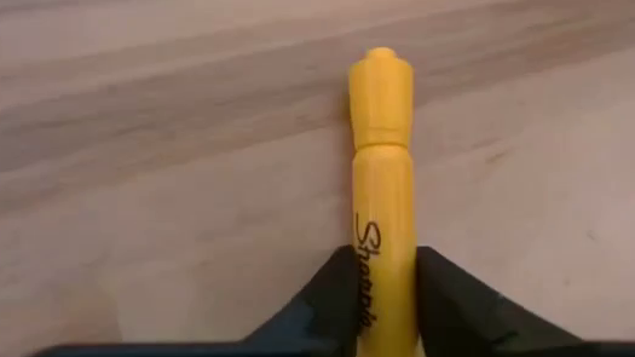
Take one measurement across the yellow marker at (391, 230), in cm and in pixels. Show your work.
Real size ≈ 1.4 cm
Opposite edges: (354, 231), (413, 230)
Size in the image = √((413 - 354)² + (231 - 230)²) = 59 px
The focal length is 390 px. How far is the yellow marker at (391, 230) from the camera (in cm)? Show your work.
Depth = focal length × real size / size in the image = 390 × 1.4 / 59 = 9.3 cm
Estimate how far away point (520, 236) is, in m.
0.114
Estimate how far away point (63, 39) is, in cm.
9.5
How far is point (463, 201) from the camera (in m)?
0.112
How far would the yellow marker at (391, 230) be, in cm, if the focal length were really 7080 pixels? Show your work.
Depth = focal length × real size / size in the image = 7080 × 1.4 / 59 = 168.0 cm
